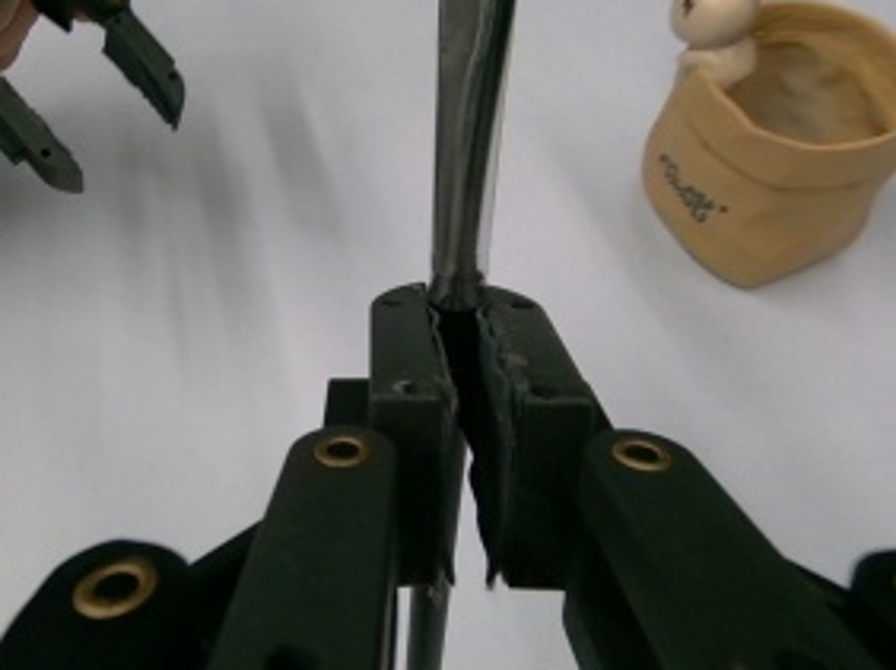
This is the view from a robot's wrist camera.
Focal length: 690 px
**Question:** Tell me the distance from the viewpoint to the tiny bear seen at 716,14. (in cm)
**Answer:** The distance from the camera to the tiny bear seen at 716,14 is 21.9 cm.

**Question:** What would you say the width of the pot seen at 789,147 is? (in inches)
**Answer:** To fit around the pot seen at 789,147, the fingers should spread 3.0 in.

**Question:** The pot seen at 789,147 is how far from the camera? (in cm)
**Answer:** From the lens, the pot seen at 789,147 is about 21.1 cm away.

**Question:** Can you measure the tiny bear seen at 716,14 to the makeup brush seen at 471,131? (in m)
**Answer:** Measured in 3D, the distance from the tiny bear seen at 716,14 to the makeup brush seen at 471,131 is 0.180 m.

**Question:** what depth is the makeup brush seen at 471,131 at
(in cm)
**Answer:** The makeup brush seen at 471,131 appears at a camera distance of 8.3 cm.

